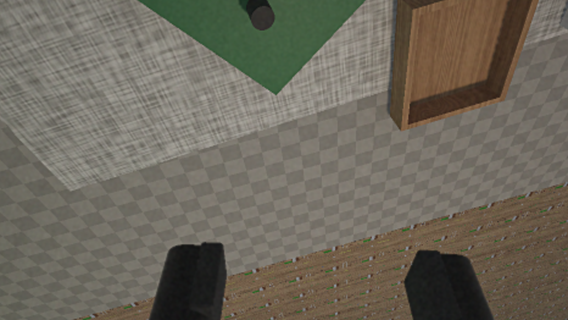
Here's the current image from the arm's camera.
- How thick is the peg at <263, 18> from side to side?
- 1.9 centimetres
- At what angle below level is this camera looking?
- 44 degrees
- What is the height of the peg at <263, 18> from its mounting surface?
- 2.2 centimetres
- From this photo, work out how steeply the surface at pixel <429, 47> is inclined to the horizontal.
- 0 degrees
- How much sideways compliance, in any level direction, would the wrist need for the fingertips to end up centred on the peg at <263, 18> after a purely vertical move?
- 6.3 centimetres
